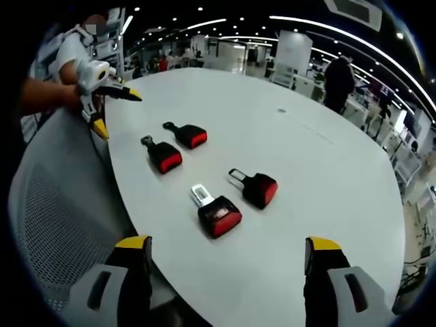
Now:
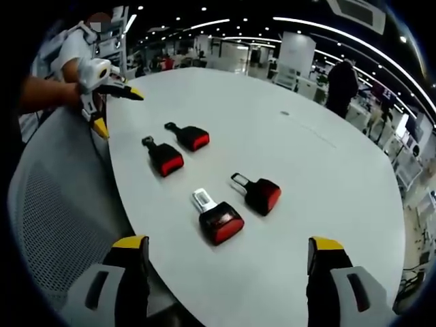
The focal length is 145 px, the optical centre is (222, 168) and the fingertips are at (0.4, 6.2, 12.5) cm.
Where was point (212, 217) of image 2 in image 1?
[211, 211]
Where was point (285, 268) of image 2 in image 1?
[283, 262]
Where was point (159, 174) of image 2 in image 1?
[158, 171]
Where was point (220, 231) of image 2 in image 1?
[218, 225]
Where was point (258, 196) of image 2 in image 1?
[255, 190]
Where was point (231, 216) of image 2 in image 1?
[229, 210]
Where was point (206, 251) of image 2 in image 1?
[204, 244]
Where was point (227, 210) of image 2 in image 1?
[225, 203]
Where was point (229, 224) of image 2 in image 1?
[227, 217]
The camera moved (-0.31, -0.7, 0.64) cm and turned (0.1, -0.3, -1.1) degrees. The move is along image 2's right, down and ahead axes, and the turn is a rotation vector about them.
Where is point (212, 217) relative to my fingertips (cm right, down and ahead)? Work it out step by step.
Match in image 1: (211, 211)
Lens distortion: small
Without the rotation = (211, 211) rotated by (-0.1, 0.3, 1.1) degrees = (211, 211)
Parallax in y = 211 - 217 = -6 px, too small to triangulate
Depth by eye ≈ 19.4 cm
Right of the camera ≈ -1.4 cm
Down from the camera ≈ 6.8 cm
From the fingertips = (right, down, depth) - fingertips = (-1.4, 6.8, 19.4) - (0.4, 6.2, 12.5) = (-1.8, 0.6, 6.9) cm
Would closing now pinch that exact spot? no
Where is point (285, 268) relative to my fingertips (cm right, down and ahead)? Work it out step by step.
Match in image 1: (283, 262)
Lens distortion: too large to triangulate
Depth by eye ≈ 16.2 cm
Right of the camera ≈ 9.4 cm
Down from the camera ≈ 14.7 cm
From the fingertips = (right, down, depth) - fingertips = (9.4, 14.7, 16.2) - (0.4, 6.2, 12.5) = (9.0, 8.5, 3.7) cm
Would closing now pinch that exact spot? no
